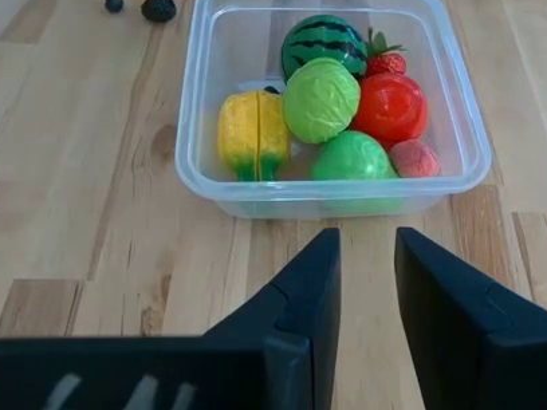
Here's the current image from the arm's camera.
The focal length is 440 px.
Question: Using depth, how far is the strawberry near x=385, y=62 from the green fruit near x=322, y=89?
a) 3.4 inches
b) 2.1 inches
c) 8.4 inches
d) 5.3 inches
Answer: a

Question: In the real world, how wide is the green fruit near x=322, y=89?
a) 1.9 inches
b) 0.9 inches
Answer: a

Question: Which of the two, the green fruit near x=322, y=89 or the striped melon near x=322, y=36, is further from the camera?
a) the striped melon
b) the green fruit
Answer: a

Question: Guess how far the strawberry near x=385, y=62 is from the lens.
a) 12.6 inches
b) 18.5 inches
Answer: a

